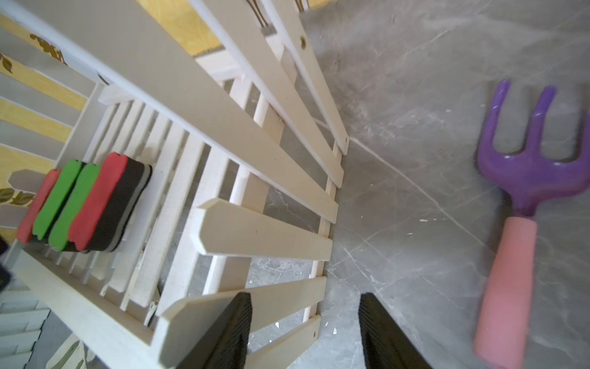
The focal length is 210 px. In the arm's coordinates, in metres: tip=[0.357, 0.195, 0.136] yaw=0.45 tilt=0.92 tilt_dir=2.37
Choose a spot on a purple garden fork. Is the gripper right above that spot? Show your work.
Purple garden fork: at (530, 179)
Going straight down, the gripper lands at: (356, 289)
Gap right in the image ≈ 0.151 m
Gap up in the image ≈ 0.083 m
Image right, in the arm's axes = (cos(yaw), sin(yaw)) = (cos(0.45), sin(0.45)) = (0.900, 0.435)
Image up, in the arm's axes = (-sin(yaw), cos(yaw)) = (-0.435, 0.900)
Move = gap right * image right + gap up * image up = 0.151 * (0.900, 0.435) + 0.083 * (-0.435, 0.900) = (0.100, 0.140) m
Goal = tip + move = (0.357, 0.195) + (0.100, 0.140) = (0.457, 0.335) m
Length of the move = sqrt(0.100^2 + 0.140^2) = 0.172 m
Lined up (within 0.02 m)? 0.172 >= 0.02, so no
